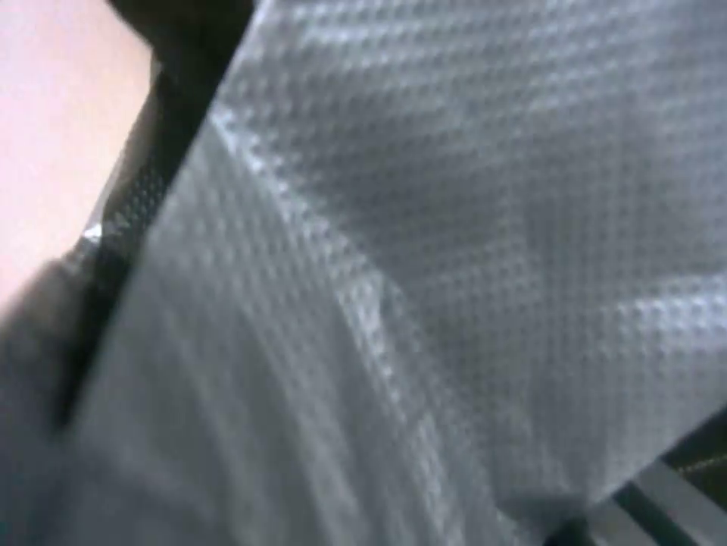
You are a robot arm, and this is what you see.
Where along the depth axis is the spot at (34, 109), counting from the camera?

Looks like 25.8 centimetres.

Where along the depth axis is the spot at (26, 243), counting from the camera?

Looks like 28.8 centimetres.

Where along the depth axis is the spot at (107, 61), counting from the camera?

Looks like 26.7 centimetres.

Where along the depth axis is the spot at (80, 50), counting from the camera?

Looks like 25.8 centimetres.

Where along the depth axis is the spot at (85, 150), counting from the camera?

Looks like 28.2 centimetres.

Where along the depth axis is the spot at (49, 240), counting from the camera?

Looks like 29.4 centimetres.

